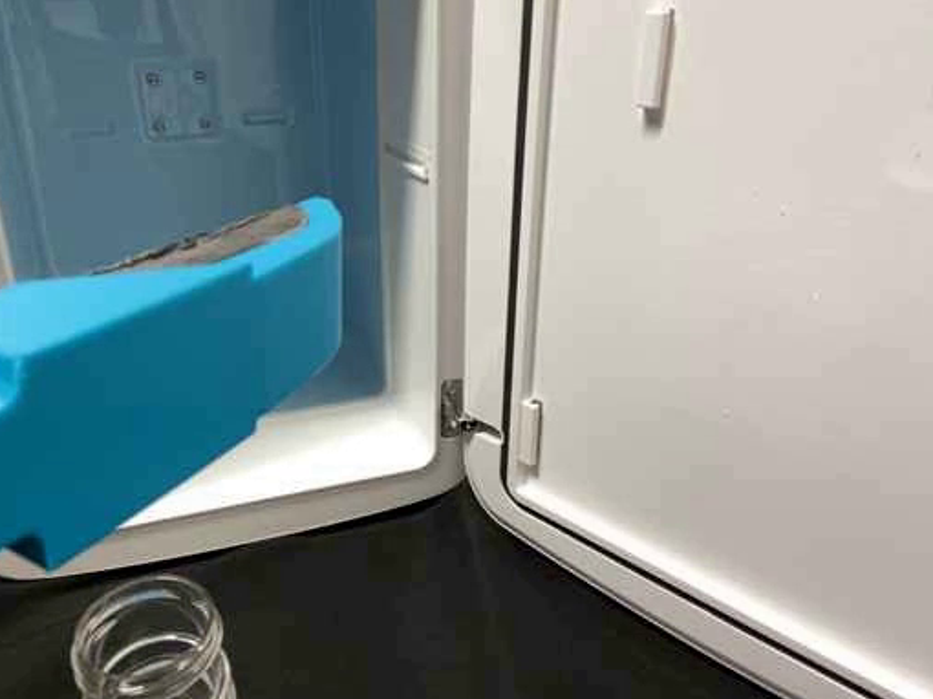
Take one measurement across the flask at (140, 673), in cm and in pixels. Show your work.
True span ≈ 3.7 cm
Endpoints: (75, 684), (230, 659)
Span in pixels = sqrt((230 - 75)^2 + (684 - 659)^2) = 157 px
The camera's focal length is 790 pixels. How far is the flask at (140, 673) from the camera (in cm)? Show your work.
Depth = focal length * true span / span in pixels = 790 * 3.7 / 157 = 18.6 cm
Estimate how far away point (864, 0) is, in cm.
23.8
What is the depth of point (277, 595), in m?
0.390
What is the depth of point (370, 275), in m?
0.501
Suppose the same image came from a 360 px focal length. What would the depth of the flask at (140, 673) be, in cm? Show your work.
Depth = focal length * true span / span in pixels = 360 * 3.7 / 157 = 8.5 cm
